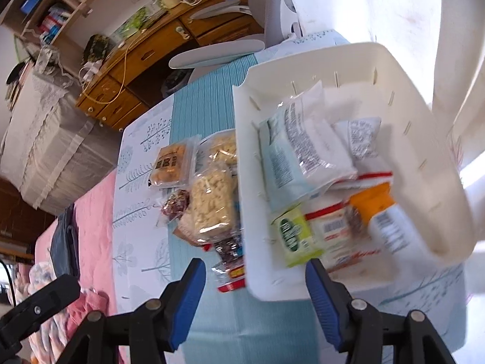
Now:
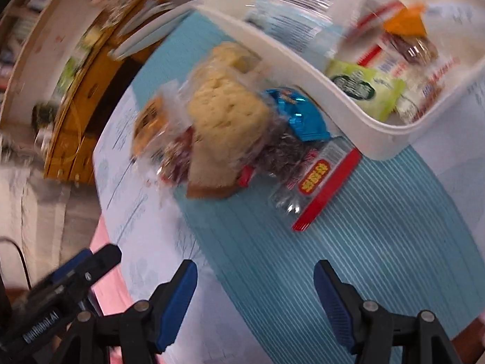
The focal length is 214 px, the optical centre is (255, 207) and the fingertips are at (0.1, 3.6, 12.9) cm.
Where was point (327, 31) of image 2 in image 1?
[302, 185]
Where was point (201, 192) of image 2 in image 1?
[182, 236]
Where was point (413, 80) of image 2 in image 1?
[341, 248]
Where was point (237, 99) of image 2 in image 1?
[218, 205]
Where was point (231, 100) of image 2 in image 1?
[215, 203]
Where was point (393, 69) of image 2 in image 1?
[331, 233]
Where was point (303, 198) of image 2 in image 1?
[228, 278]
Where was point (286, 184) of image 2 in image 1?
[223, 266]
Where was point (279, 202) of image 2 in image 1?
[216, 272]
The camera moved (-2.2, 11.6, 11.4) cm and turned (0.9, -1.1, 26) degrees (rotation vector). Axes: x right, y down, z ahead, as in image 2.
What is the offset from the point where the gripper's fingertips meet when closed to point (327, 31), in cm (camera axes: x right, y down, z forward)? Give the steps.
Match in image 1: (302, 185)
Lens distortion: too large to triangulate
Depth ~ 13.6 cm
Right of the camera ~ 6.6 cm
Down from the camera ~ -15.9 cm
Offset = (right, down, depth) - fingertips = (6.6, -15.9, 13.6) - (0.1, 3.6, 12.9) = (6.5, -19.5, 0.7) cm
Between the fingers? no
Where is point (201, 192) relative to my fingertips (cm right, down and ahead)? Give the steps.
Match in image 1: (182, 236)
Lens distortion: too large to triangulate
Depth ~ 22.1 cm
Right of the camera = (x - centre x) * depth / focal length = (201 - 255) * 22.1 / 214 = -5.6 cm
Down from the camera = (y - centre y) * depth / focal length = (192 - 207) * 22.1 / 214 = -1.5 cm
Offset = (right, down, depth) - fingertips = (-5.6, -1.5, 22.1) - (0.1, 3.6, 12.9) = (-5.7, -5.1, 9.2) cm
Between the fingers? no
